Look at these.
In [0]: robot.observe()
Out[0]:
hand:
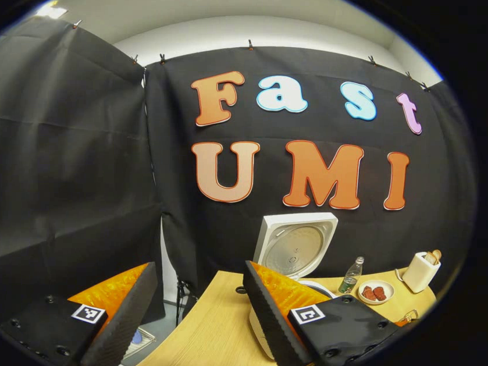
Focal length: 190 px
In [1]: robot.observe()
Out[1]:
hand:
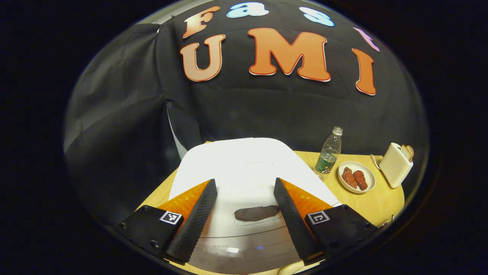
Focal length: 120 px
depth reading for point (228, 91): 53.3 centimetres
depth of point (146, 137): 59.7 centimetres
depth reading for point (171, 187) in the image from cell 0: 90.0 centimetres
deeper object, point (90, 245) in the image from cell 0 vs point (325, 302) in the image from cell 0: Point (90, 245) in the image from cell 0
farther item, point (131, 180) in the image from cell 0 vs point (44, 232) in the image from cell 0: Point (131, 180) in the image from cell 0
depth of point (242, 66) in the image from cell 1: 46.4 centimetres
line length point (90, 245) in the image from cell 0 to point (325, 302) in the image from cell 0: 65.0 centimetres
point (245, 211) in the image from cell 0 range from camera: 82.5 centimetres
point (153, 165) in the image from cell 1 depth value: 67.4 centimetres
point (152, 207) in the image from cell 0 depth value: 84.1 centimetres
